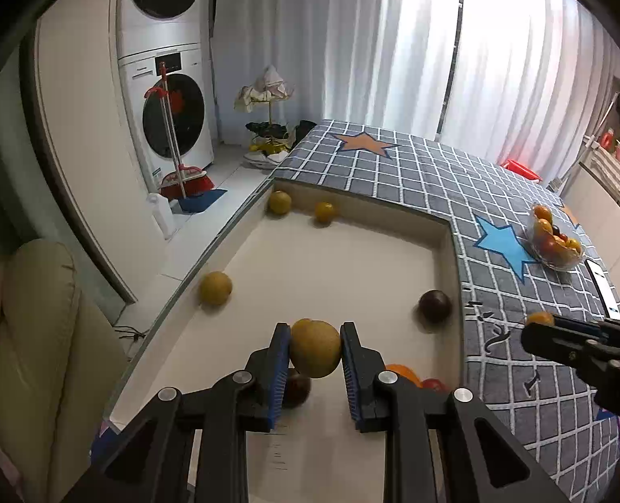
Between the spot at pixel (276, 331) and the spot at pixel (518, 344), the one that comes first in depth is the spot at pixel (276, 331).
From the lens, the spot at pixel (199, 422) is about 2 inches away.
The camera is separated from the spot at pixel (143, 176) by 41 inches.
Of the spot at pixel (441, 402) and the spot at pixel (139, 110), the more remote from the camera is the spot at pixel (139, 110).
